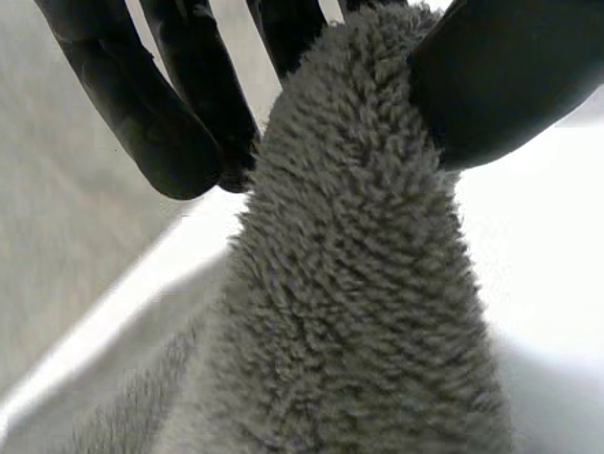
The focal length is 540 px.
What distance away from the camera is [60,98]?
655mm

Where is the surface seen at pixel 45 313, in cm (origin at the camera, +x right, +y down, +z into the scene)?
(-30.0, 10.1, 65.6)

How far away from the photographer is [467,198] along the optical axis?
13.53 inches

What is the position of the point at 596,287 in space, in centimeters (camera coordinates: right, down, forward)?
(13.4, 2.8, 23.7)

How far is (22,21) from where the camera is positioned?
0.629 meters

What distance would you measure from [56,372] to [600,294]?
0.551 meters

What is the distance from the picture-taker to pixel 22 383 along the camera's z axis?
2.099 feet

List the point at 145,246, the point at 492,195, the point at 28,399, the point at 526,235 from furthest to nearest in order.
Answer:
the point at 145,246 → the point at 28,399 → the point at 492,195 → the point at 526,235

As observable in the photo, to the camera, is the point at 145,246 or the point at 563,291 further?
the point at 145,246

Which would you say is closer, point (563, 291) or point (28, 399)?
point (563, 291)

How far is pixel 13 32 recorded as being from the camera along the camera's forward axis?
0.625m

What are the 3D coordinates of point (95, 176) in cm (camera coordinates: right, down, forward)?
(-25.6, -6.4, 68.1)

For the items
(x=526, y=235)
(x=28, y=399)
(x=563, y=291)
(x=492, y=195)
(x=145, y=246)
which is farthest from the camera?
(x=145, y=246)

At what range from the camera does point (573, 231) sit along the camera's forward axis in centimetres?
26.8

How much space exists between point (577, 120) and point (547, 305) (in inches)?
5.67

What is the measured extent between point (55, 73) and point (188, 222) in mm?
238

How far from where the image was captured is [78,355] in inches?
23.41

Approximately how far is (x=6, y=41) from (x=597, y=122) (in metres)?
0.621

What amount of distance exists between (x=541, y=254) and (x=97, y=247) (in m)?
0.560

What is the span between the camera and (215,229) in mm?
612

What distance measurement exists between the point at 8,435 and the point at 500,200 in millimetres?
518

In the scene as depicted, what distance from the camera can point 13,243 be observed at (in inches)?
24.99
